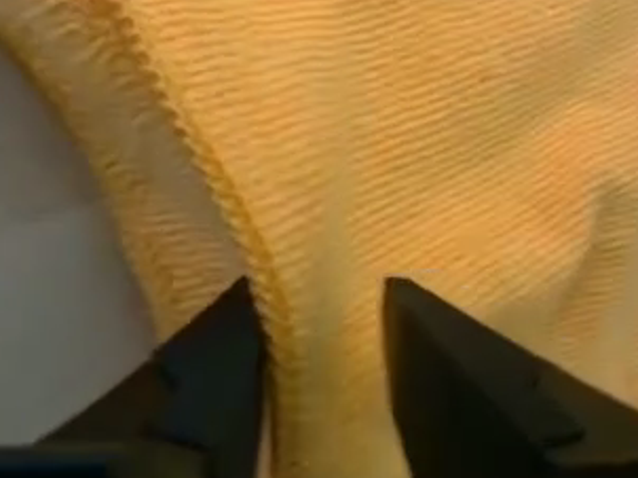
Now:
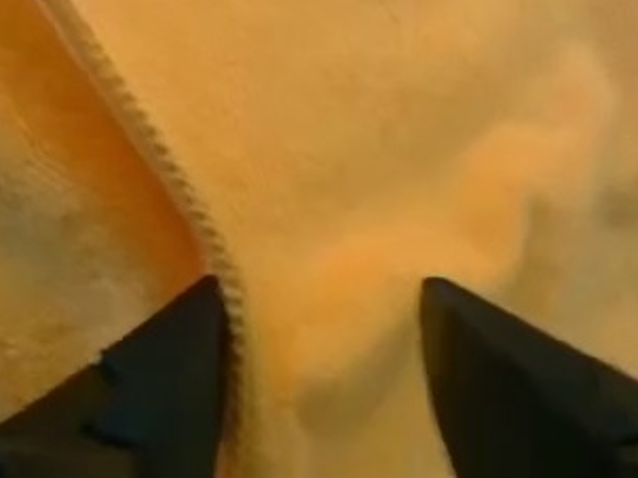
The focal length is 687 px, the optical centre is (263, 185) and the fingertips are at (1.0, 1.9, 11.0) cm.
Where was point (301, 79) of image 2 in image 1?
[378, 58]
